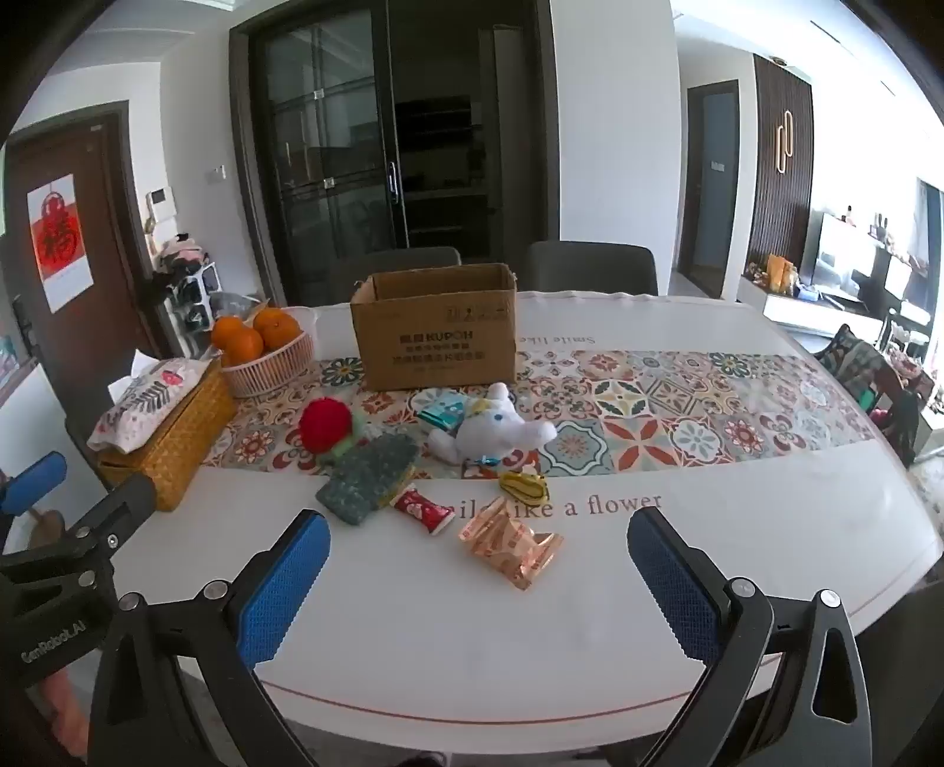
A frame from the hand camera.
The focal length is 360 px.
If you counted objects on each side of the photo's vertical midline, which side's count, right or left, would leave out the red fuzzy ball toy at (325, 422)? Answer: right
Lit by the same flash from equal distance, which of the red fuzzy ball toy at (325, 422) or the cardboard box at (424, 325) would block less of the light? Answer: the red fuzzy ball toy
